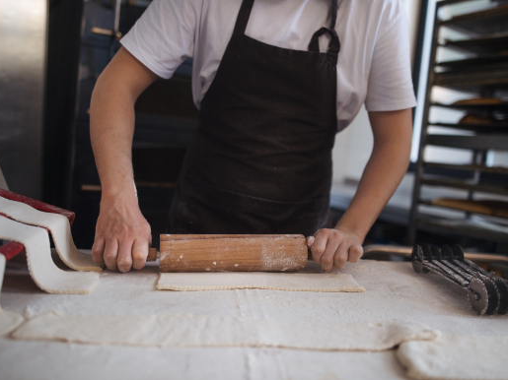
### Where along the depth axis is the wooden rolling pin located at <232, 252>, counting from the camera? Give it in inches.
About 36.0 in.

